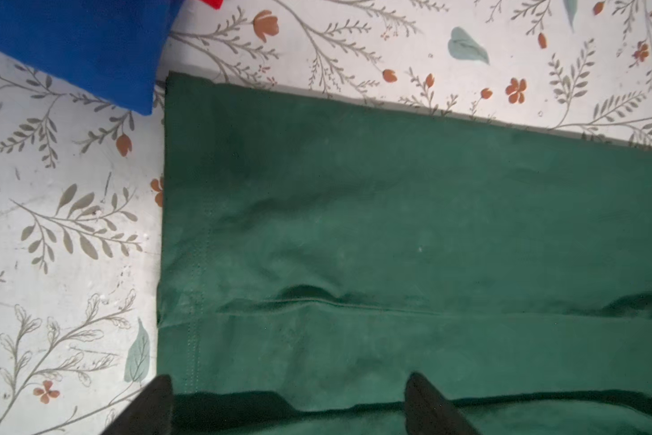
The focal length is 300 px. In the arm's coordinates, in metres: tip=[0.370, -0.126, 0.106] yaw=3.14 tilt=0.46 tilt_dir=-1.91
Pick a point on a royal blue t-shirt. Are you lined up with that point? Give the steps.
Royal blue t-shirt: pixel (43, 21)
Where the gripper would land: (260, 307)
Offset right in the image ≈ -0.089 m
Offset up in the image ≈ 0.125 m
Image right, in the arm's axes = (cos(yaw), sin(yaw)) = (cos(3.14), sin(3.14)) = (-1.000, 0.002)
Image up, in the arm's axes = (-sin(yaw), cos(yaw)) = (-0.002, -1.000)
Move = offset right × image right + offset up × image up = -0.089 × (-1.000, 0.002) + 0.125 × (-0.002, -1.000) = (0.089, -0.125) m
Target = tip + move = (0.370, -0.126) + (0.089, -0.125) = (0.459, -0.251) m
Distance to move = √(0.089² + (-0.125)²) = 0.153 m
Lined up (within 0.02 m)? 0.153 ≥ 0.02, so no
